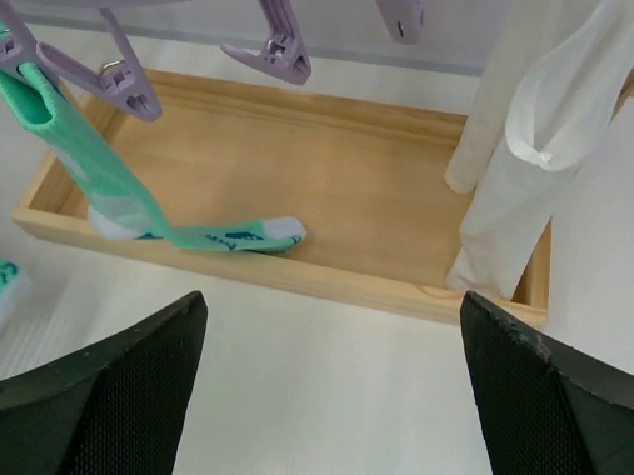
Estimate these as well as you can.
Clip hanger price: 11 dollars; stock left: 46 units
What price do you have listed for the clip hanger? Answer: 11 dollars
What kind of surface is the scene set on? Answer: Things are set on a plain white surface.
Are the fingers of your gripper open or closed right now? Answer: Open
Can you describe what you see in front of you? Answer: A shallow wooden tray sits on a white surface, with light purple clips hanging above it. A teal-and-white sock hangs from a clip on the left, and long white fabric items hang on the right. Two dark gripper fingers reach in from the bottom corners.
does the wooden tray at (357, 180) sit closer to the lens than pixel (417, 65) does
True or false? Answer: true
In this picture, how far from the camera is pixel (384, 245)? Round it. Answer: 21 in
